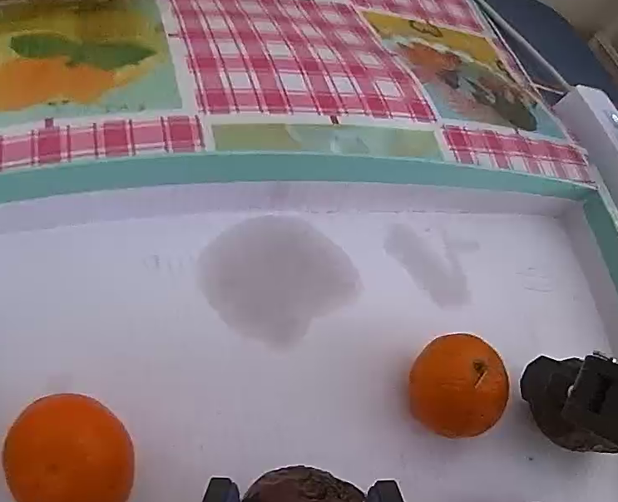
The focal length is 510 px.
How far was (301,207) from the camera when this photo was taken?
0.609 ft

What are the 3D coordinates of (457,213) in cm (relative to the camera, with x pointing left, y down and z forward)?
(-6.4, -1.8, 21.6)

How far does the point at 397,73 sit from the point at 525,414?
0.575 feet

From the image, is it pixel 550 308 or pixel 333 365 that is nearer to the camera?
pixel 333 365

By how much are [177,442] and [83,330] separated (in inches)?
1.71

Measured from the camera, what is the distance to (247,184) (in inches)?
6.64

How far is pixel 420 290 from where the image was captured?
7.42 inches

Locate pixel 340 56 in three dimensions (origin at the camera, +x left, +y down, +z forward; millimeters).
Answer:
(-16, -100, 246)

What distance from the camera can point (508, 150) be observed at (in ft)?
0.828

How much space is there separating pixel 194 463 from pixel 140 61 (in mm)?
163

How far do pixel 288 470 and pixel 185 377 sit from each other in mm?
46

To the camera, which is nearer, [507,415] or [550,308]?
[507,415]

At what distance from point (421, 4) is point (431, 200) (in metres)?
0.202

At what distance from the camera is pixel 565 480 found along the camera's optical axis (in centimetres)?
17.0

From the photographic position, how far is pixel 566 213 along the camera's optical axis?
240 mm

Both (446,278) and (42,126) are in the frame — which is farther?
(446,278)

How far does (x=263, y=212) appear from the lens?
0.592ft

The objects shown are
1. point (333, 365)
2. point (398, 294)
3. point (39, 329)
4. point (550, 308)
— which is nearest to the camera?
point (39, 329)

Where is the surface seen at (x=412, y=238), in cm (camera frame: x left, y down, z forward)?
(-4.1, -0.5, 20.0)

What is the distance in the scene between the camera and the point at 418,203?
0.668ft

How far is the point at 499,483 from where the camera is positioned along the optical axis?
16.0 cm

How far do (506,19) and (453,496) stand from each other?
37.9cm

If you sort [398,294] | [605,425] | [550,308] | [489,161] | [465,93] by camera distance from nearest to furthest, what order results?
[605,425] < [398,294] < [550,308] < [489,161] < [465,93]
